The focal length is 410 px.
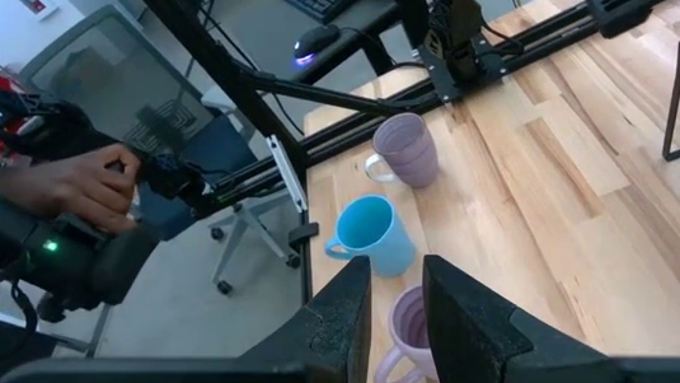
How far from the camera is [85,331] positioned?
2.338 meters

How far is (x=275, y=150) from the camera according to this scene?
78.8 cm

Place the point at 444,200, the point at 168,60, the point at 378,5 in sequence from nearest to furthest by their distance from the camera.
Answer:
the point at 444,200, the point at 378,5, the point at 168,60

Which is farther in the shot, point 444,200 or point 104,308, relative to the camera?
point 104,308

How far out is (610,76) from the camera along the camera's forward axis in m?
0.618

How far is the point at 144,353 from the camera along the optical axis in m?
2.014

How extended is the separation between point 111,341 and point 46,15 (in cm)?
364.5

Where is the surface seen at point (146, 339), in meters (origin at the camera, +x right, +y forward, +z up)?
(-0.955, 2.073, -0.733)

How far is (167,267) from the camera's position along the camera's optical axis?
2351mm

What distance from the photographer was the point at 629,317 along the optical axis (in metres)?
0.419

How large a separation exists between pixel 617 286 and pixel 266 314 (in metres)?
1.534

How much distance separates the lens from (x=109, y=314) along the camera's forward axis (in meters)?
2.355

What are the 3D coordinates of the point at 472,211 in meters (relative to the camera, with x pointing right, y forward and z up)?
(0.195, 0.596, -0.030)

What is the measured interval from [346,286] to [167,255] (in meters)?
2.572

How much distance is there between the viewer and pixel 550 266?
493mm

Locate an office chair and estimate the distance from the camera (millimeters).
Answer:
(149, 120), 1805 millimeters

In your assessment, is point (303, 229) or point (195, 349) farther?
point (195, 349)

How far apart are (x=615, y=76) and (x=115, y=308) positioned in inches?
101.44
